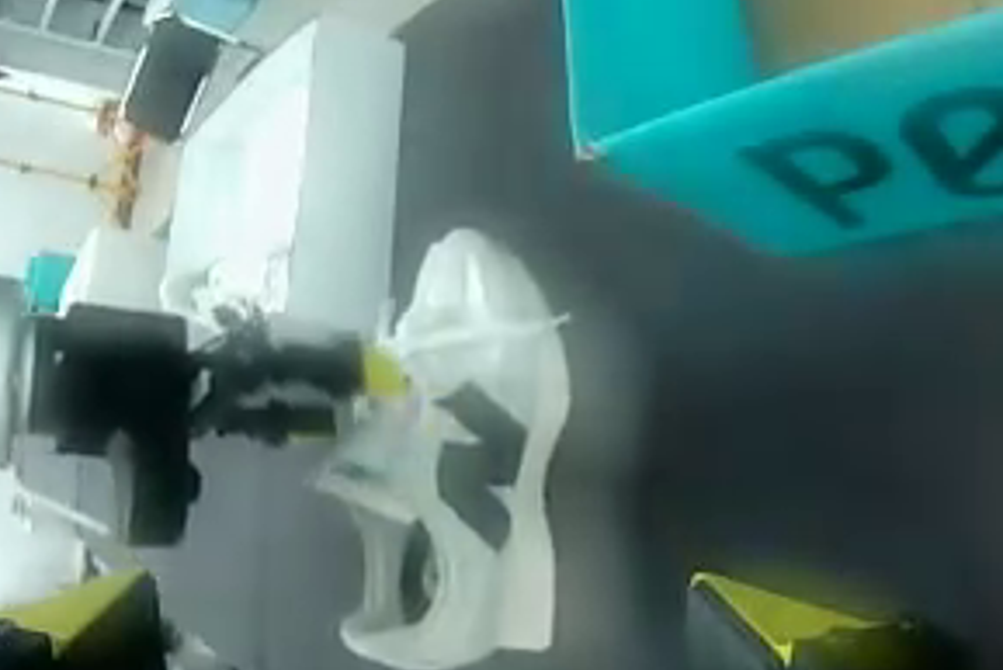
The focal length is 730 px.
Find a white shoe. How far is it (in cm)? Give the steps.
Pixel: (435, 470)
Edge pixels: (340, 443), (548, 458)
Size in pixels = √((548 − 340)² + (458 − 443)²) = 209 px
True size ≈ 12.8 cm
Depth = focal length × true size ÷ size in pixels = 730 × 12.8 ÷ 209 = 44.7 cm
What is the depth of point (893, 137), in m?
0.206
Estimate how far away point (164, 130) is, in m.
1.774
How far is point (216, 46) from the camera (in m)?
1.663
